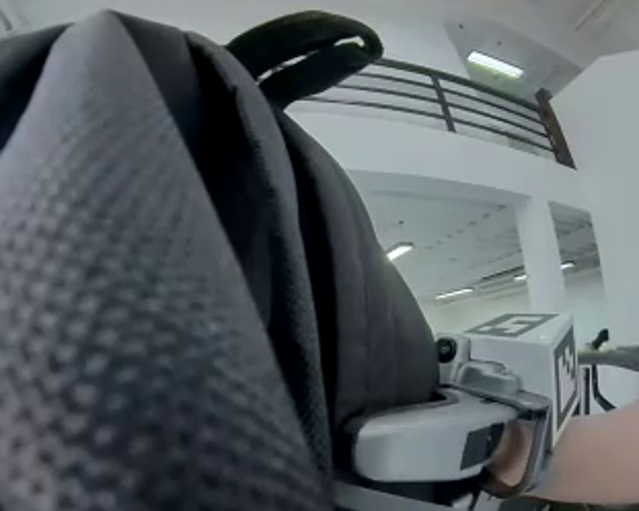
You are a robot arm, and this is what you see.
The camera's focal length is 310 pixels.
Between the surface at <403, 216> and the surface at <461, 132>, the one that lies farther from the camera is the surface at <403, 216>.
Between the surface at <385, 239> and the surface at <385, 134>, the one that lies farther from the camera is the surface at <385, 239>.
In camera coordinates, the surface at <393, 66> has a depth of 9.5 feet.
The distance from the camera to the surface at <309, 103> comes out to 8.5 feet.
